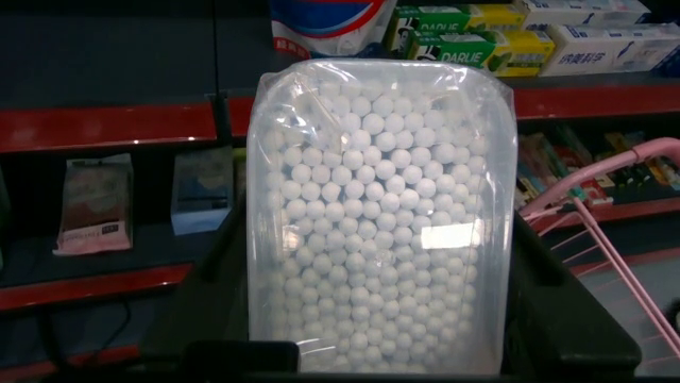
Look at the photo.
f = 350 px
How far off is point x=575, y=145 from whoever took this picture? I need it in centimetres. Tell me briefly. Around 99.1 cm.
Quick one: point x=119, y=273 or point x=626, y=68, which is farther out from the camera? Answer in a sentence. I'd go with point x=119, y=273.
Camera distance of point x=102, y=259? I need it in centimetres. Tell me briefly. Close to 65.7 cm.
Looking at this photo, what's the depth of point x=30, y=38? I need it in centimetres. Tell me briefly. 36.6 cm.
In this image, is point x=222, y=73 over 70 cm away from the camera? No
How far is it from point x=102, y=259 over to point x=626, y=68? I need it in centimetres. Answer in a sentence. I'd say 92.5 cm.
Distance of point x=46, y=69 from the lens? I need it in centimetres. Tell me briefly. 34.7 cm or so.
